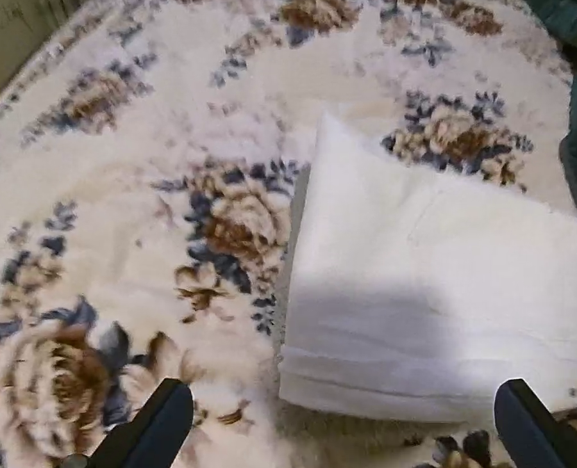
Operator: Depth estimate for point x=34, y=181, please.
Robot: ~46cm
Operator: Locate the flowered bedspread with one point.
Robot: x=95, y=233
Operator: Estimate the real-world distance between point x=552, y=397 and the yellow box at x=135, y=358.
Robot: I don't see a yellow box.
